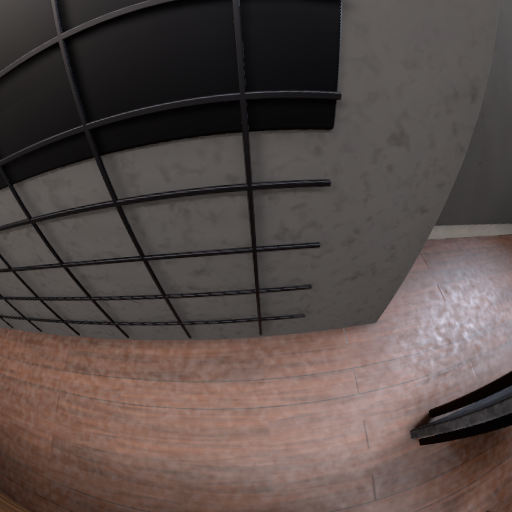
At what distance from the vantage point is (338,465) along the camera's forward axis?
2.748ft

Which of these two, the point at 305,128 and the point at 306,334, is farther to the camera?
the point at 306,334

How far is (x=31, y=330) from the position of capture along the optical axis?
1274 mm

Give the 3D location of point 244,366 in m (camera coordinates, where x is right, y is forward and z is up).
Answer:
(-0.057, 1.201, -0.547)

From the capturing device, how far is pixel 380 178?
24.55 inches

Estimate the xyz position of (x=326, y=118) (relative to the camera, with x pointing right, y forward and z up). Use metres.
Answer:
(0.152, 0.489, 0.296)

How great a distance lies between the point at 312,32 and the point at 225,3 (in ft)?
0.557

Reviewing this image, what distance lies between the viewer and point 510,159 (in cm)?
125.9

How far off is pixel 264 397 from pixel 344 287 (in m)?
0.631

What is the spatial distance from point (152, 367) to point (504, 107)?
2.774 metres

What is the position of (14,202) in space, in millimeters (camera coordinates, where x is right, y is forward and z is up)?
(-785, 567, 174)

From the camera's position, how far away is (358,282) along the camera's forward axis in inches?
38.70

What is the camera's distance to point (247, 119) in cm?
47.2

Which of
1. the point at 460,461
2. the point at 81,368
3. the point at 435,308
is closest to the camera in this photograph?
the point at 460,461

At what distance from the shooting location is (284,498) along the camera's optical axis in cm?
75.5

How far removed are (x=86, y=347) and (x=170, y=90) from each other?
4.866 feet

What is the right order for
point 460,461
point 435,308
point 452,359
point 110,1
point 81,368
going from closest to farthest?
1. point 110,1
2. point 460,461
3. point 452,359
4. point 81,368
5. point 435,308

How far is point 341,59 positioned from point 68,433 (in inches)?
73.53

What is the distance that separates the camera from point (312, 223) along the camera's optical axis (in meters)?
0.737

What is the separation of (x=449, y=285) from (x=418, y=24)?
1637 millimetres

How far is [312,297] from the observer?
1.039 metres

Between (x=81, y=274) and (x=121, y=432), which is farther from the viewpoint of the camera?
(x=121, y=432)

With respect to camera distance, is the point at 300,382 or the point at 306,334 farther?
the point at 306,334
